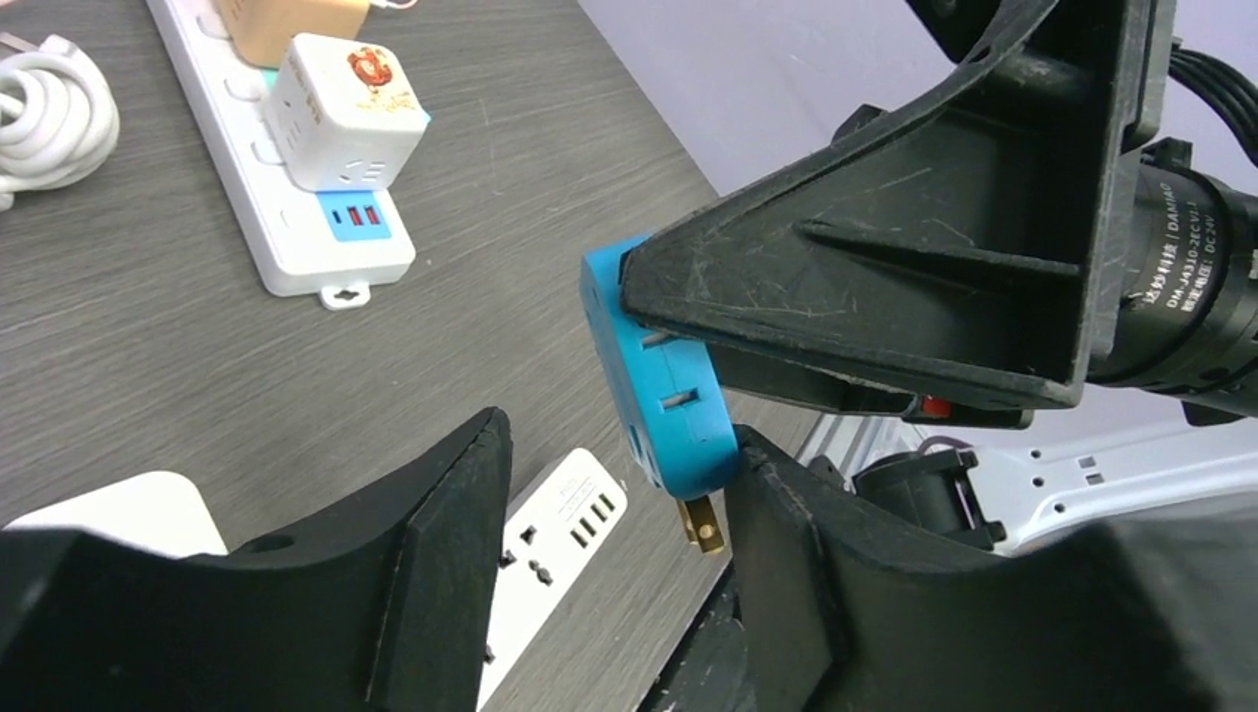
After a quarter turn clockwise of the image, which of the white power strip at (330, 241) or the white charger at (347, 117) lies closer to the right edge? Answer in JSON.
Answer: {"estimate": "the white charger"}
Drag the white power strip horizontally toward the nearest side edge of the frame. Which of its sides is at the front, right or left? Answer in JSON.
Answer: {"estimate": "left"}
